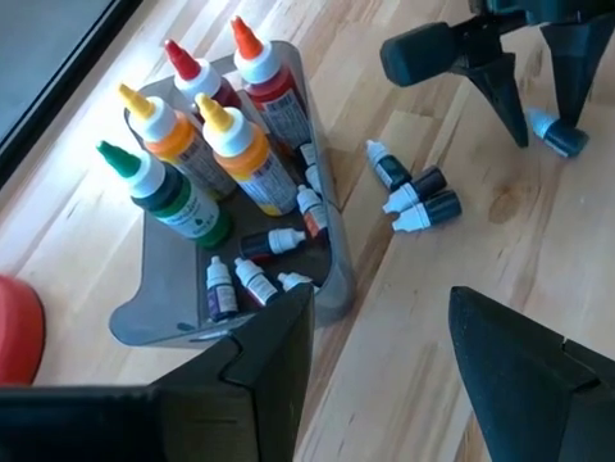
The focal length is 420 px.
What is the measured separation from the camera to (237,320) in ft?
0.83

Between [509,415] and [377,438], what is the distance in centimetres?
19.9

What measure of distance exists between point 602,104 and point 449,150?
0.379 ft

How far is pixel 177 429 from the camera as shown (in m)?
0.04

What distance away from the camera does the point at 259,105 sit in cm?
28.5

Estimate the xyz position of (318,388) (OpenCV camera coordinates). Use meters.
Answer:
(0.008, 0.103, 0.273)

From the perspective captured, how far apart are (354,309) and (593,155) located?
0.20m

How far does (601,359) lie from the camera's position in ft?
0.21

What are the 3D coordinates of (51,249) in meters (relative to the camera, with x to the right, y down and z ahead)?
(-0.233, 0.017, 0.405)

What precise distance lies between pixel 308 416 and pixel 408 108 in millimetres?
245

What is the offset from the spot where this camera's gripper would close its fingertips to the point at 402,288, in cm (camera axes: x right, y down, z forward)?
(4.4, 1.9, 17.2)

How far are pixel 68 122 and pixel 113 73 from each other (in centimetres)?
7.2

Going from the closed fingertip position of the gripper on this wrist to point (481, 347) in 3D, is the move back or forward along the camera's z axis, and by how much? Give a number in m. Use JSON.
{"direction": "back", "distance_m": 0.025}

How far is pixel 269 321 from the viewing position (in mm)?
82

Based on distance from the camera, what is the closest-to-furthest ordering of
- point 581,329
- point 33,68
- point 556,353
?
point 556,353 < point 581,329 < point 33,68

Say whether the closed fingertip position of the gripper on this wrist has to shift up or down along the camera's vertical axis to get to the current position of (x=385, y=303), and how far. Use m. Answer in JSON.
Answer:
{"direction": "down", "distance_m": 0.030}

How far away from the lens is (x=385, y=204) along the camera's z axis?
0.984 ft

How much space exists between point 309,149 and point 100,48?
0.34 metres

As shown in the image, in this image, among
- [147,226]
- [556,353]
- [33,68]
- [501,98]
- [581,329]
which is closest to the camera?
[556,353]

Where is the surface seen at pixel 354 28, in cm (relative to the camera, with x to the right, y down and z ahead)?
(4.5, -19.2, 39.3)

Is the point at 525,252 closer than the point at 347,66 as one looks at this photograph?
Yes

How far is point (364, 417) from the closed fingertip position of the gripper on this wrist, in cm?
17.8

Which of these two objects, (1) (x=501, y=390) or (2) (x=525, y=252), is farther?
(2) (x=525, y=252)

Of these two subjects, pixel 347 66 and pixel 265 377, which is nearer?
pixel 265 377

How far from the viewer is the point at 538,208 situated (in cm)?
26.9

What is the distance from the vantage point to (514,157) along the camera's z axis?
0.29 meters

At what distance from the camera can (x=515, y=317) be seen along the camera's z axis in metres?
0.08
